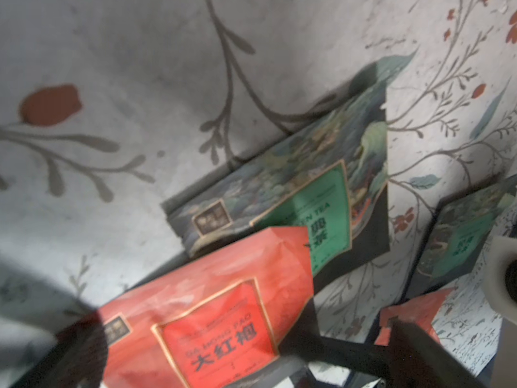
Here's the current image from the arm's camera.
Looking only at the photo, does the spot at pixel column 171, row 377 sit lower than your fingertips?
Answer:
Yes
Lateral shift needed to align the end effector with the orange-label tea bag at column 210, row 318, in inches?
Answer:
0.4 inches left
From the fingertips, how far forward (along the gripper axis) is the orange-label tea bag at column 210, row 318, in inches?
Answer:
0.6 inches
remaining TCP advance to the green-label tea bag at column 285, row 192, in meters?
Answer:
0.027 meters
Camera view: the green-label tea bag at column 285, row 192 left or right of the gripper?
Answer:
Right
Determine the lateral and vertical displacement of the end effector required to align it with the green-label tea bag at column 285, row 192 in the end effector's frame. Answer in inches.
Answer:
0.5 inches right, 1.2 inches up
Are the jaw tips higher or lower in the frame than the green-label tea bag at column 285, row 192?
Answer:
Lower
